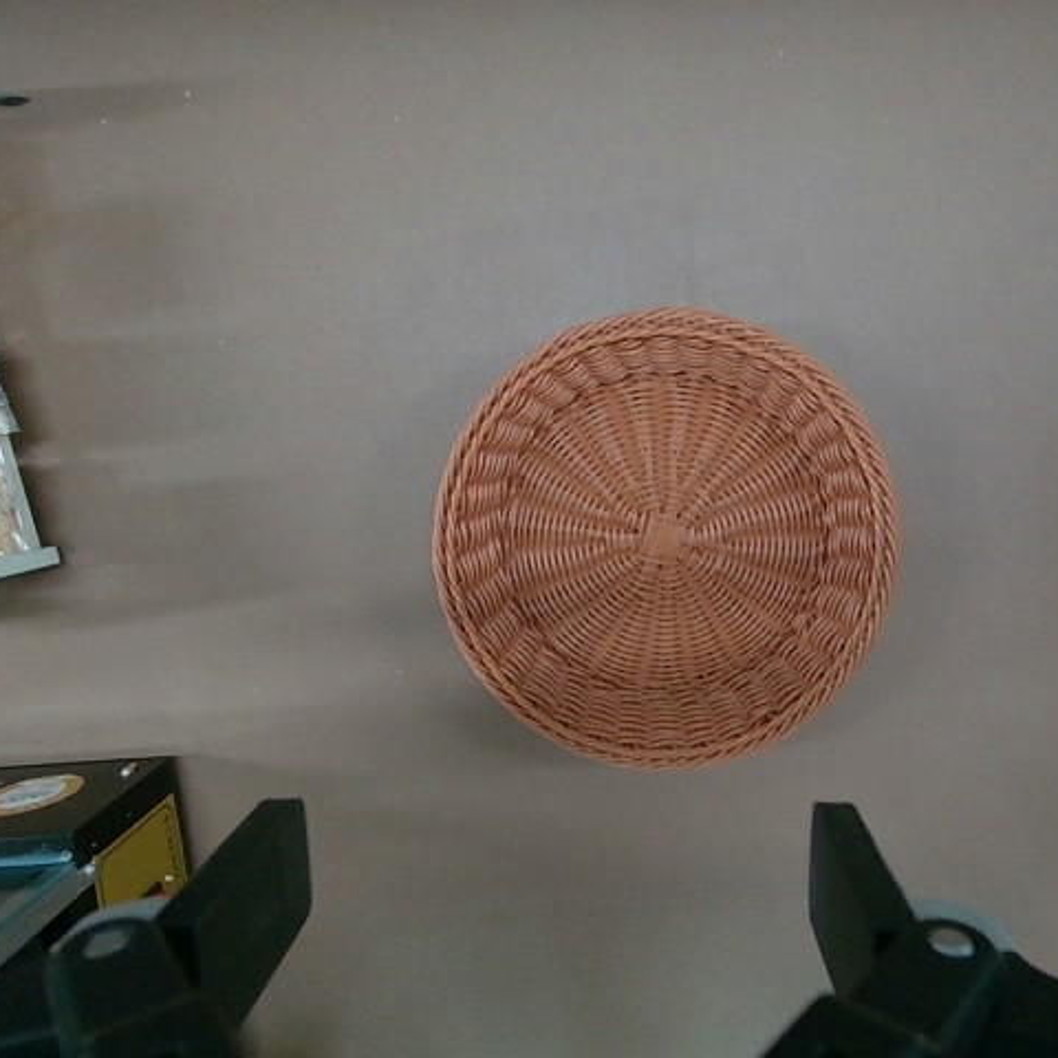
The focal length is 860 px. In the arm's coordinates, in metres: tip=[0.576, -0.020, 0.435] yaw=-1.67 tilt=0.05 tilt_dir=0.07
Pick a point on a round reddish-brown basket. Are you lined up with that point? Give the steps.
Round reddish-brown basket: pixel (664, 534)
Where the gripper would land: (613, 545)
Error right in the image: about 0.034 m
Error up in the image: about 0.007 m
Image right, in the arm's axes = (cos(yaw), sin(yaw)) = (cos(-1.67), sin(-1.67)) = (-0.099, -0.995)
Image up, in the arm's axes = (-sin(yaw), cos(yaw)) = (0.995, -0.099)
Move = error right * image right + error up * image up = 0.034 * (-0.099, -0.995) + 0.007 * (0.995, -0.099) = (0.004, -0.035) m
New position = tip + move = (0.576, -0.020) + (0.004, -0.035) = (0.580, -0.055) m
Distance to move = sqrt(0.004^2 + (-0.035)^2) = 0.035 m
Lined up (within 0.02 m)? 0.035 >= 0.02, so no
